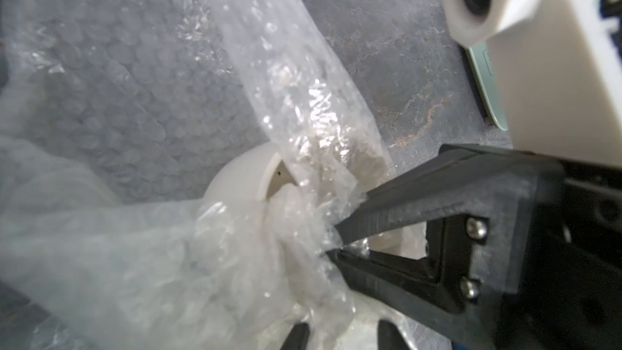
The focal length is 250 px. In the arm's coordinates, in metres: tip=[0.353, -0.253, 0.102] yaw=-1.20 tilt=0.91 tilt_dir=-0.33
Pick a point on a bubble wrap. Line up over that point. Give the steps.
Bubble wrap: at (73, 166)
Spot straight below the gripper: (254, 290)
Error right in the image: about -0.093 m
Error up in the image: about 0.065 m
Image right, in the arm's axes = (cos(yaw), sin(yaw)) = (cos(-1.20), sin(-1.20)) = (0.362, -0.932)
Image up, in the arm's axes = (-sin(yaw), cos(yaw)) = (0.932, 0.362)
Move = error right * image right + error up * image up = -0.093 * (0.362, -0.932) + 0.065 * (0.932, 0.362) = (0.027, 0.110) m
New position = tip + move = (0.353, -0.253) + (0.027, 0.110) = (0.380, -0.143) m
Distance to move = sqrt(0.027^2 + 0.110^2) = 0.113 m
Lined up before moving (within 0.02 m)? 0.113 >= 0.02, so no
